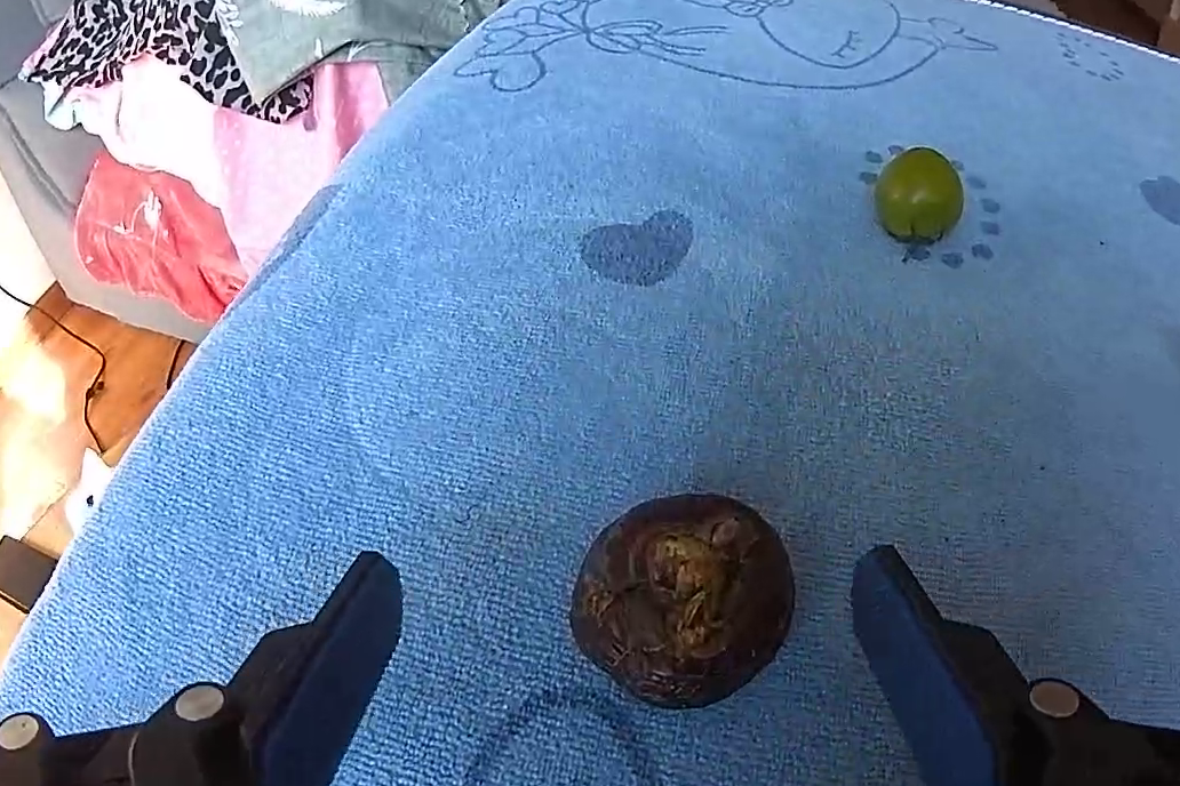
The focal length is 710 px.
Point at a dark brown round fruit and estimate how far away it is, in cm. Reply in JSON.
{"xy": [680, 603], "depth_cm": 11.5}
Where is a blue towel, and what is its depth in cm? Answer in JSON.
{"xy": [605, 273], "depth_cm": 19.9}
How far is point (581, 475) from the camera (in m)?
0.16
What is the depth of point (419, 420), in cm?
16.7
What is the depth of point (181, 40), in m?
0.71
